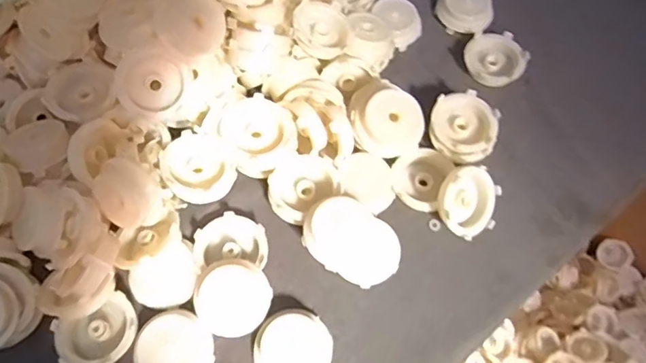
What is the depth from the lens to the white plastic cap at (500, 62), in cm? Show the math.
Opposite edges: (463, 58), (530, 58)
Real size across the line of sight: about 6.1 cm
Size in the image = 530 - 463 = 67 px
Focal length: about 510 px
Distance = focal length * real size / size in the image = 510 * 6.1 / 67 = 46.4 cm
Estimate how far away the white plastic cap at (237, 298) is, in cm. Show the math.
Opposite edges: (192, 297), (273, 297)
Real size across the line of sight: about 5.9 cm
Size in the image = 273 - 192 = 81 px
Distance = focal length * real size / size in the image = 510 * 5.9 / 81 = 37.1 cm
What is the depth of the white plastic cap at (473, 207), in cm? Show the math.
Opposite edges: (470, 165), (470, 240)
Real size across the line of sight: about 5.8 cm
Size in the image = 240 - 165 = 75 px
Distance = focal length * real size / size in the image = 510 * 5.8 / 75 = 39.4 cm
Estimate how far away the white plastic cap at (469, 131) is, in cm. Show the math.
Opposite edges: (467, 89), (467, 164)
Real size across the line of sight: about 6.3 cm
Size in the image = 164 - 89 = 75 px
Distance = focal length * real size / size in the image = 510 * 6.3 / 75 = 42.8 cm
